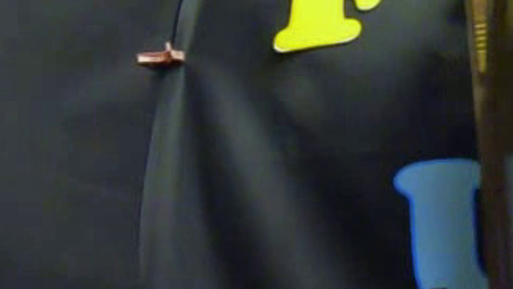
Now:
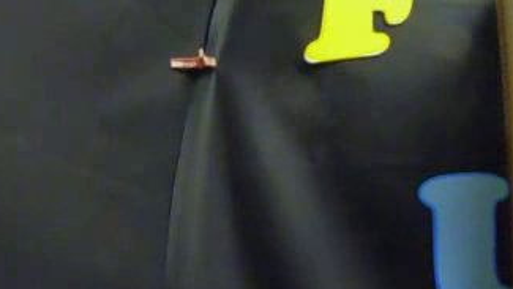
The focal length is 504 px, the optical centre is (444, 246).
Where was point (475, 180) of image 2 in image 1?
[450, 167]
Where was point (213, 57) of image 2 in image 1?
[181, 51]
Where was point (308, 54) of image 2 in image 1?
[278, 43]
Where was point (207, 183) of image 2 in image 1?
[177, 180]
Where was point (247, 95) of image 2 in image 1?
[216, 88]
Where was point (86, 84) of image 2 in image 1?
[48, 82]
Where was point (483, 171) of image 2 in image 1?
[458, 157]
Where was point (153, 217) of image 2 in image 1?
[123, 216]
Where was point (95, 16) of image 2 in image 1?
[57, 13]
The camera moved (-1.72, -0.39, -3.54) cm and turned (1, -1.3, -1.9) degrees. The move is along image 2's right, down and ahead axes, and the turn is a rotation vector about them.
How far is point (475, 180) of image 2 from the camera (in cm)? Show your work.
Same point in image 1: (450, 167)
Lens distortion: too large to triangulate
Depth by eye ≈ 89.2 cm
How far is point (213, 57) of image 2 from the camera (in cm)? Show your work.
Same point in image 1: (181, 51)
Lens distortion: too large to triangulate
Depth by eye ≈ 92.8 cm
